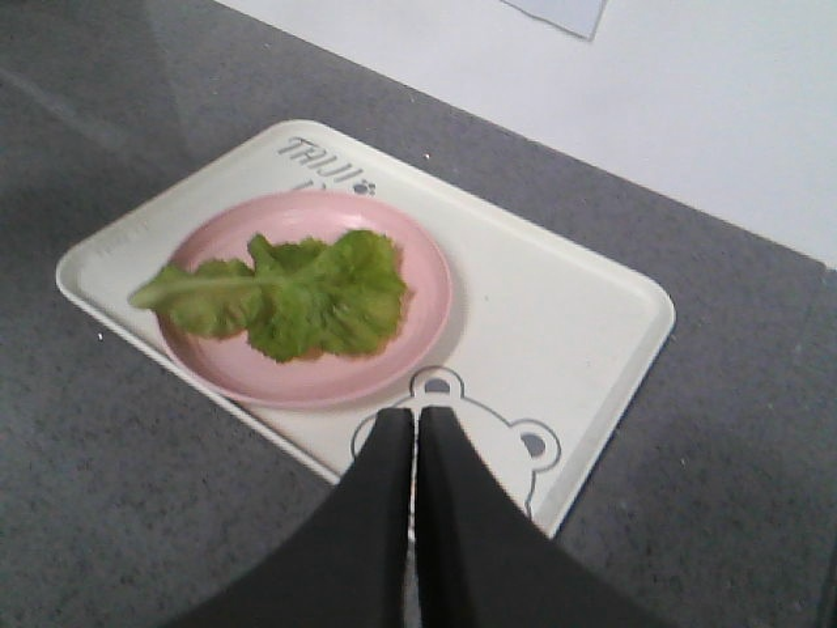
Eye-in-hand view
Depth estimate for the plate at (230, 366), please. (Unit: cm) 41.9
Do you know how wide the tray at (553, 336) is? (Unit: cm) 38.4
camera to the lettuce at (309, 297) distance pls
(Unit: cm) 43.5
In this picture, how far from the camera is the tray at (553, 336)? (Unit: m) 0.463
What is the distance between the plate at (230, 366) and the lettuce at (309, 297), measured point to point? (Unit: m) 0.067
